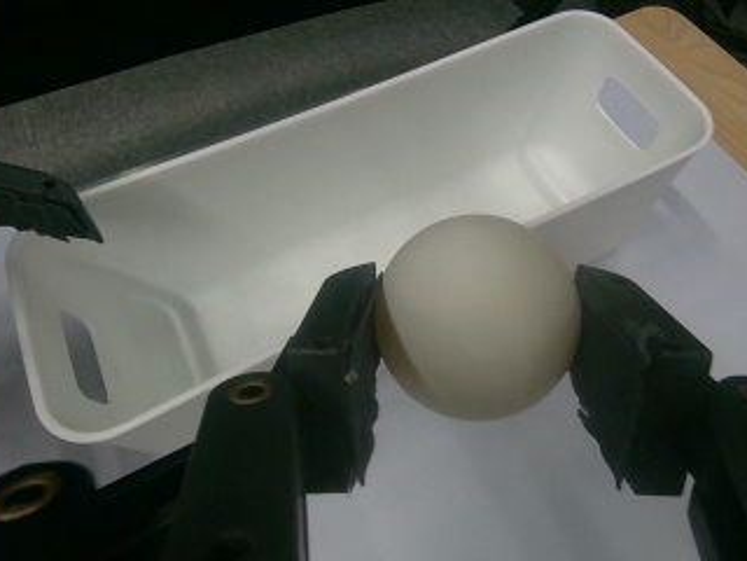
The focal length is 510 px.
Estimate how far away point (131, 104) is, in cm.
118.7
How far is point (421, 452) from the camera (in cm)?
24.3
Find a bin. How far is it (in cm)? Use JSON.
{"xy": [281, 220], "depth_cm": 26.0}
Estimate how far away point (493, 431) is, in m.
0.25
